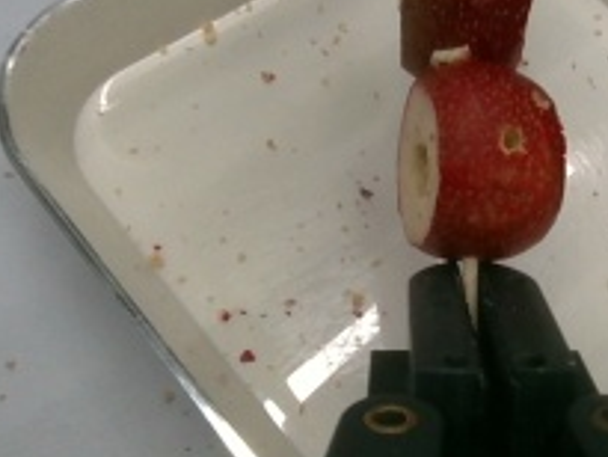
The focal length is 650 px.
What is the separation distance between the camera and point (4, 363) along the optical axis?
0.428 ft

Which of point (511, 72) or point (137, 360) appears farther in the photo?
point (137, 360)

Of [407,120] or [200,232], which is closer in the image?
[407,120]

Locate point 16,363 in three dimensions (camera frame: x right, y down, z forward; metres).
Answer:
(-0.054, 0.026, 0.130)

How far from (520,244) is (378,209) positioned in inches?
1.98

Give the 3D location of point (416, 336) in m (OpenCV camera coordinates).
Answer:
(0.015, 0.014, 0.082)

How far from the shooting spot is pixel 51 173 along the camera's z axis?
136 mm

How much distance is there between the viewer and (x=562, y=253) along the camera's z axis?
135mm

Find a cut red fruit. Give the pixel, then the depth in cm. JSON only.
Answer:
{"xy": [487, 158], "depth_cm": 8.8}

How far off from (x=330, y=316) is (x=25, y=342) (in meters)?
0.059

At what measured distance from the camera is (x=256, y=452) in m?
0.109

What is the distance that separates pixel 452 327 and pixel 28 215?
9.9 centimetres

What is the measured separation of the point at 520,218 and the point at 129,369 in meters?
0.081

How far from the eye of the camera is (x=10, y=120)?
133 millimetres

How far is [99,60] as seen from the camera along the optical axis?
15.3 cm

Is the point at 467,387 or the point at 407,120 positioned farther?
the point at 407,120

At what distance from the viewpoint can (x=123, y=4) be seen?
0.150m

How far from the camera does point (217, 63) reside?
158 millimetres
